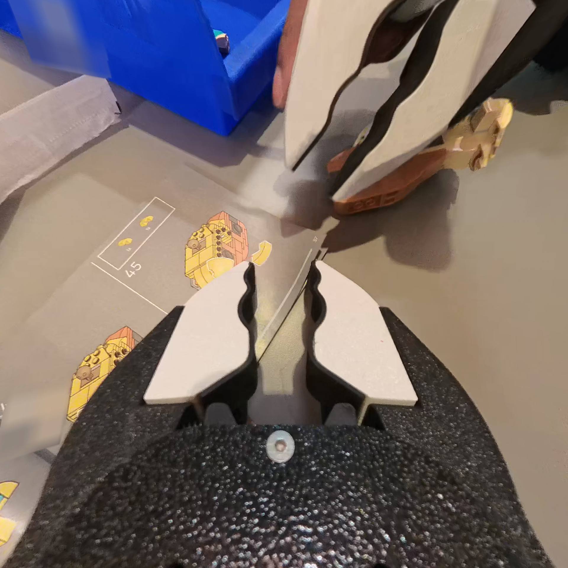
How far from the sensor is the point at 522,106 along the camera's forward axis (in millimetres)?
217

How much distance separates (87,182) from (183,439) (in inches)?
7.93

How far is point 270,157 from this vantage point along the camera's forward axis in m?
0.187

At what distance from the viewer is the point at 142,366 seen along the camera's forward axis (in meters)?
0.069

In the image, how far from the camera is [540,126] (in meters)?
0.211

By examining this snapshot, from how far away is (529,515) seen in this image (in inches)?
4.97

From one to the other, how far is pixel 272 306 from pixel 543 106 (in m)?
0.310

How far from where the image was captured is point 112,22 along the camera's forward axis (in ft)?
0.465

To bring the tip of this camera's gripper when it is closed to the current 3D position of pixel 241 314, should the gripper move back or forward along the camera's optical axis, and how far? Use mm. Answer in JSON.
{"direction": "back", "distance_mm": 50}

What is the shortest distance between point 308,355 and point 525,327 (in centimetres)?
17.3

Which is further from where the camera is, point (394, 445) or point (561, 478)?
point (561, 478)

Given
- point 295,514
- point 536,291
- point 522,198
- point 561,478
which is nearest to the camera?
point 295,514

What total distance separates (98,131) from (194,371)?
217 millimetres

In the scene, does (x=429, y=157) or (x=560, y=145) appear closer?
(x=429, y=157)

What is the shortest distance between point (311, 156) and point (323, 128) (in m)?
0.099

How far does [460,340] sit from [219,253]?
6.53 inches

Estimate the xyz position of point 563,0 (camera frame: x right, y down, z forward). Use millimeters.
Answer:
(100, -102, 86)

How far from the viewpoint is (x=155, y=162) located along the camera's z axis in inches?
7.09

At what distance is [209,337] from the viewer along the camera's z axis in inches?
3.10

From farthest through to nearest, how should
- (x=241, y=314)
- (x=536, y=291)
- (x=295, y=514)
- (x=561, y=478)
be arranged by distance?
(x=536, y=291) > (x=561, y=478) > (x=241, y=314) > (x=295, y=514)

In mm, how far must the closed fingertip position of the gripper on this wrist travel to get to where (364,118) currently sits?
160

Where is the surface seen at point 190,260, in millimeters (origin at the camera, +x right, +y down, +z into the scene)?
(-61, -15, 157)

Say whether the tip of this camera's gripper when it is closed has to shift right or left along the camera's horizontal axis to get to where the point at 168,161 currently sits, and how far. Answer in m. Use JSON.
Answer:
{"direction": "left", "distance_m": 0.087}

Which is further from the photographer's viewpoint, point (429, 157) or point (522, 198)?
point (522, 198)

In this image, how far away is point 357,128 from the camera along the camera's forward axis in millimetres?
201

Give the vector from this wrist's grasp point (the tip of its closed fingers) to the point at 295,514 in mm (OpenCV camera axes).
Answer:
(3, 50, -102)

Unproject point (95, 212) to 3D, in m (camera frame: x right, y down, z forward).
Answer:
(-0.130, -0.050, 0.165)
